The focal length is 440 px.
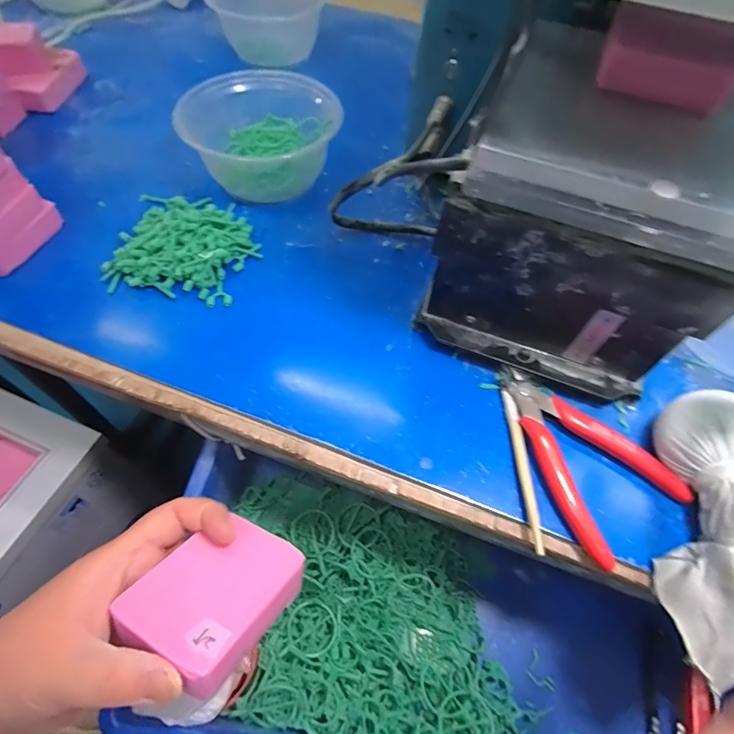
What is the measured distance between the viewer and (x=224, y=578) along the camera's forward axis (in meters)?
0.209

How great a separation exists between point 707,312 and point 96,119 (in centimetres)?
55.6

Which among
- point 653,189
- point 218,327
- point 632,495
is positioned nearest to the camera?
point 653,189

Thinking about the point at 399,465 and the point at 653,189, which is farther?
the point at 399,465

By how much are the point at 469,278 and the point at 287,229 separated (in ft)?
0.590

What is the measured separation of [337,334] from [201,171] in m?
0.223

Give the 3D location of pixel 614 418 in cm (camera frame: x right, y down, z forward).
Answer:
(16.5, 3.4, 29.3)

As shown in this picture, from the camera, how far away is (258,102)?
398 millimetres

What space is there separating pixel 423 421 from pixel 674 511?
15.7cm

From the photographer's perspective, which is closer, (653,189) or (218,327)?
(653,189)

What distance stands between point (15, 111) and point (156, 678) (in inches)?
20.45

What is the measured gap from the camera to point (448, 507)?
262mm

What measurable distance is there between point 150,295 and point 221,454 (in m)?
0.133

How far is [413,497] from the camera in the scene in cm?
26.6

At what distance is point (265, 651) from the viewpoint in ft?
1.015

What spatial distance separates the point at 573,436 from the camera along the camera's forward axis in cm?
28.5

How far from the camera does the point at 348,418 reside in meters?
0.286

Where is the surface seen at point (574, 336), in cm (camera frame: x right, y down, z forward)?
(13.2, -1.9, 27.9)

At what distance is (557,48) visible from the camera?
0.790 feet

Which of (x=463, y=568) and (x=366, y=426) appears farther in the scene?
(x=463, y=568)

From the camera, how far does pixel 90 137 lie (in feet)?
1.433

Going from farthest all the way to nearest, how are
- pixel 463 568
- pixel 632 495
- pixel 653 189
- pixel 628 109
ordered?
pixel 463 568
pixel 632 495
pixel 628 109
pixel 653 189

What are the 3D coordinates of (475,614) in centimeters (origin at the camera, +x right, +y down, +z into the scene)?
(8.5, 19.5, 34.5)
